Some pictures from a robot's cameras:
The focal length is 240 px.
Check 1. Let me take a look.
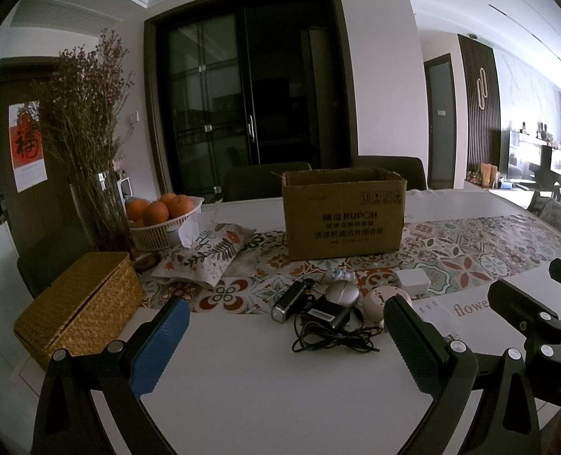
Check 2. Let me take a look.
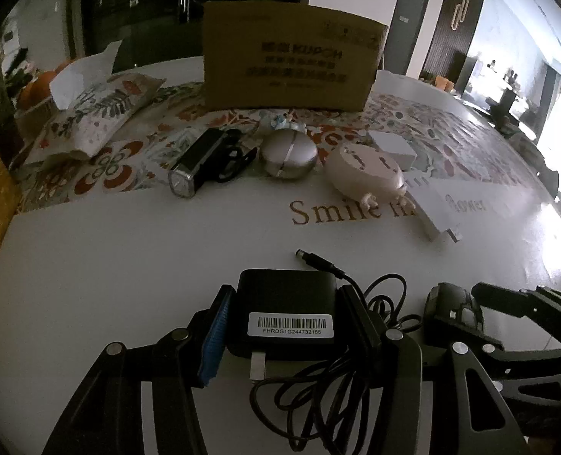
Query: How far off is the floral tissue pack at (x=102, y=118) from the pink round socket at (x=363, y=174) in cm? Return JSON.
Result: {"result_cm": 29.0}
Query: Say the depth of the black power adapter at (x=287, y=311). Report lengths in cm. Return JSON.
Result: {"result_cm": 9.9}
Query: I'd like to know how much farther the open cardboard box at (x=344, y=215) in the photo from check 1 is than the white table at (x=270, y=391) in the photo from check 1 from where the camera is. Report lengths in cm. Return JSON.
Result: {"result_cm": 19.0}
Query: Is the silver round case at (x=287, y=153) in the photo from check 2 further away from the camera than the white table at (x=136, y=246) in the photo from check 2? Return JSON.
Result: {"result": true}
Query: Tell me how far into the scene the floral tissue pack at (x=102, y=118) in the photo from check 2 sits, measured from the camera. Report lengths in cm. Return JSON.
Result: {"result_cm": 19.6}
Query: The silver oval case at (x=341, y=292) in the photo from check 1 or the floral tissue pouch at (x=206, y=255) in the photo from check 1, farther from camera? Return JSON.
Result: {"result": "floral tissue pouch"}
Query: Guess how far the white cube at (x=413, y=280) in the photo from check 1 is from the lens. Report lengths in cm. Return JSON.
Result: {"result_cm": 32.3}
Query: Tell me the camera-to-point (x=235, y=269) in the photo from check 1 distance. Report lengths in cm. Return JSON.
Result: {"result_cm": 45.8}
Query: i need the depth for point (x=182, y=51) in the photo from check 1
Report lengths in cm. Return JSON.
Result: {"result_cm": 136.6}
